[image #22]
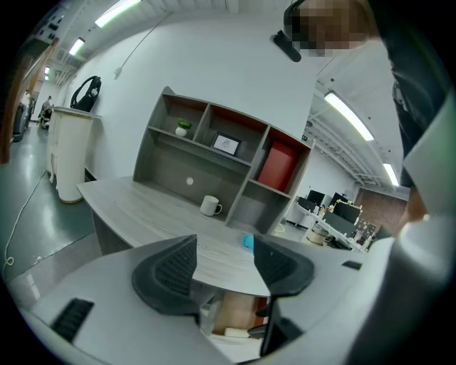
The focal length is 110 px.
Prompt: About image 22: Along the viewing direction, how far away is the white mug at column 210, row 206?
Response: 0.568 m

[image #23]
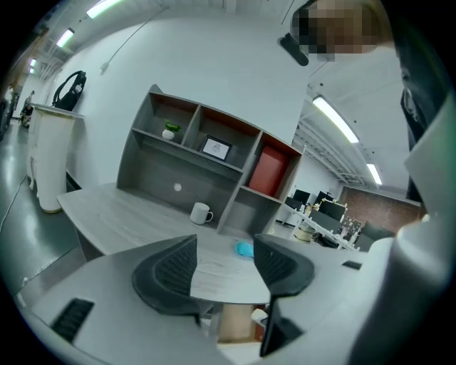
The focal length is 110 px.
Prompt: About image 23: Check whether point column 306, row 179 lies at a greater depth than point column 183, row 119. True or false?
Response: true

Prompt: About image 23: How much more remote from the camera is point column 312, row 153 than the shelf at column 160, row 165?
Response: 2.405 m

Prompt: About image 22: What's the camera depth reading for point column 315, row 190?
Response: 3.144 m

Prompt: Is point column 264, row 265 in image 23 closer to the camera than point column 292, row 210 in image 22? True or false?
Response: true

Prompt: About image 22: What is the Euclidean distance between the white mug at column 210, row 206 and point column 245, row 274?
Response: 0.364 m

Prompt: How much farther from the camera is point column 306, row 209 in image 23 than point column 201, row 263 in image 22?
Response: 2.158 m

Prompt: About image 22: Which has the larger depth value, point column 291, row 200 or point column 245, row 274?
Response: point column 291, row 200

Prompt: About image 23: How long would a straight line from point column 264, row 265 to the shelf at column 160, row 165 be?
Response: 0.687 m

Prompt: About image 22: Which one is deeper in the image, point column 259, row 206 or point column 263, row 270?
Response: point column 259, row 206

